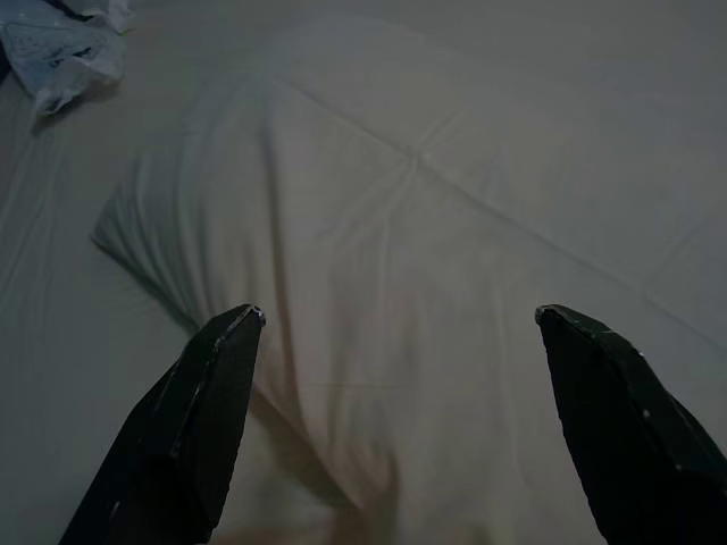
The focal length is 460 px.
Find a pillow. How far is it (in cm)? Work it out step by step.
Pixel: (344, 186)
Opposite edges: (289, 419), (563, 168)
Size in pixels = √((563 - 289)² + (419 - 168)²) = 372 px
Physical size ≈ 23.9 cm
Depth = focal length × physical size / size in pixels = 460 × 23.9 / 372 = 29.6 cm
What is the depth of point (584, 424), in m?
0.089
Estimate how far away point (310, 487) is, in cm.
31.6
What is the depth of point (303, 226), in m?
0.305
